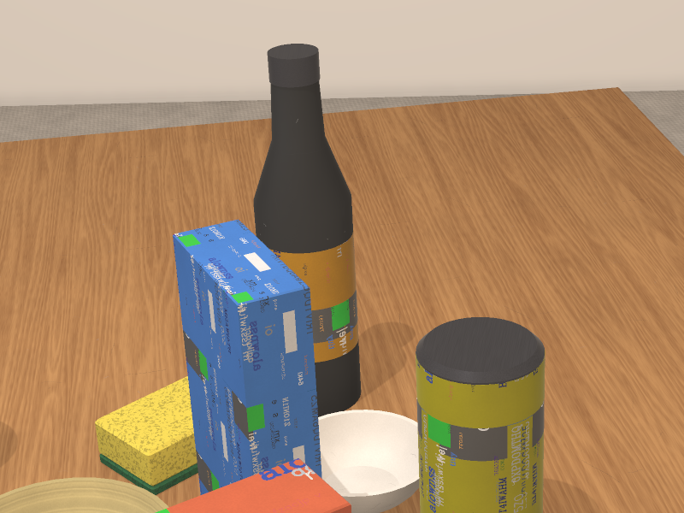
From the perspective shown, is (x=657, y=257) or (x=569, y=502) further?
(x=657, y=257)

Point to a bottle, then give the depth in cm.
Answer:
[311,220], 85.7 cm

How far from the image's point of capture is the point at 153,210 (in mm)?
1226

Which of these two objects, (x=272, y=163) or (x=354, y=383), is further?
(x=354, y=383)

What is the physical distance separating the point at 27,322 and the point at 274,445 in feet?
1.308

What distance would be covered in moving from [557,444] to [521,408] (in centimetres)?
15.9

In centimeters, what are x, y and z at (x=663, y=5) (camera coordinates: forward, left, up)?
(319.4, -70.8, 55.3)

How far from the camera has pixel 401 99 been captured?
3308 millimetres

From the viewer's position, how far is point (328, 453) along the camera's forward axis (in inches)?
33.72

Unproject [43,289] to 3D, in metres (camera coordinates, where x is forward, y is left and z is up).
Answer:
(1.100, 0.227, -0.025)

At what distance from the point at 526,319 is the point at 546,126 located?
385 millimetres

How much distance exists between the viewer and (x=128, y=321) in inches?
41.14

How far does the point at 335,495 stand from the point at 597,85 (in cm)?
281.6

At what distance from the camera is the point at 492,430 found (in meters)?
0.725

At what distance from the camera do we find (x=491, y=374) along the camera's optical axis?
714 millimetres

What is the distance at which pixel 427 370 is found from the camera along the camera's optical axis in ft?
2.386

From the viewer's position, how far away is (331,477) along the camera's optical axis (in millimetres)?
847

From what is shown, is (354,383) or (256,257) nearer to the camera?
(256,257)
